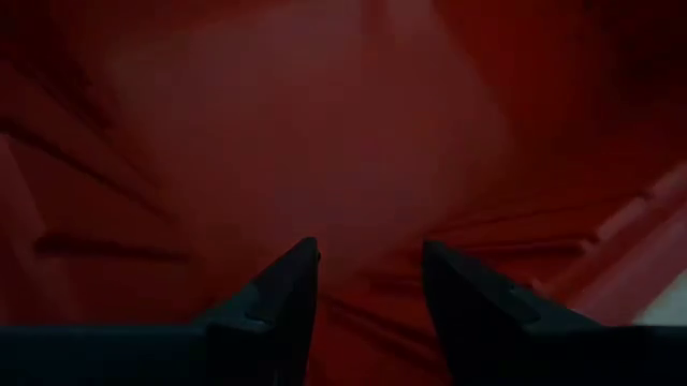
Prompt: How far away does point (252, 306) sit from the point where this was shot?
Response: Roughly 2.5 inches

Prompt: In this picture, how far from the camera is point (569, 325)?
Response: Roughly 2.3 inches

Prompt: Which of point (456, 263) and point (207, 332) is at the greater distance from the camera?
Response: Point (456, 263)

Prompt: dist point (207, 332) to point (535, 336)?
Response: Roughly 2.0 inches

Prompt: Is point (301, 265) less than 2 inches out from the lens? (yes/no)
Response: No

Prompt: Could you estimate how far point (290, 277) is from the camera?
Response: Roughly 3.0 inches

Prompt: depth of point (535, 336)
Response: Roughly 2.2 inches

